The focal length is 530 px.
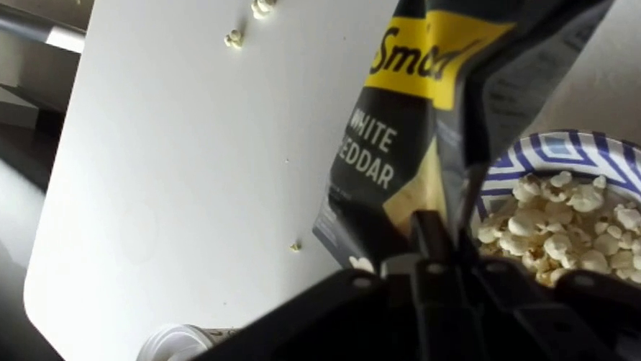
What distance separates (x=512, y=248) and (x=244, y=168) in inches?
10.57

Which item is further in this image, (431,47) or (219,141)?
(219,141)

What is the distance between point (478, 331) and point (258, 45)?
0.438 meters

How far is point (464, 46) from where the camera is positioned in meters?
0.137

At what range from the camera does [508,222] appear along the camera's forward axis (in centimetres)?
30.2

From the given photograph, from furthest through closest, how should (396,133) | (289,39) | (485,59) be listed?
(289,39) → (396,133) → (485,59)

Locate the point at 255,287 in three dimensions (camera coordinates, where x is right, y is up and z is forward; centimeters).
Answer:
(-5.7, -9.3, 46.2)

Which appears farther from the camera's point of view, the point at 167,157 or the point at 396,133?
the point at 167,157

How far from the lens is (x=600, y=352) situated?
9.0 centimetres

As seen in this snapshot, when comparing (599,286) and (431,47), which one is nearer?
(599,286)

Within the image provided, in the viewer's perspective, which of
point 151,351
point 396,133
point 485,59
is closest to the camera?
point 485,59

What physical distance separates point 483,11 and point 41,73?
2.578m

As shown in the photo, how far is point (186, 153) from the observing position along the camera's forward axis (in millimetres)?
549

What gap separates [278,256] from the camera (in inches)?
17.70

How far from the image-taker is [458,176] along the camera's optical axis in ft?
0.461

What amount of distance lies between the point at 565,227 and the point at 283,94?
0.266 metres

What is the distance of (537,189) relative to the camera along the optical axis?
30.0cm

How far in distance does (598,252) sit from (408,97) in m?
0.191

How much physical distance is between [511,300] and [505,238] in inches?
7.87

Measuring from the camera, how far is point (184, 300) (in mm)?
521

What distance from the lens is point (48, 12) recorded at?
2.375 meters

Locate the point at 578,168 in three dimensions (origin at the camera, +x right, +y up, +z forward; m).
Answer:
(0.144, 0.006, 0.291)

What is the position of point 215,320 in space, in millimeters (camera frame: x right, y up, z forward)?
(-97, -129, 489)
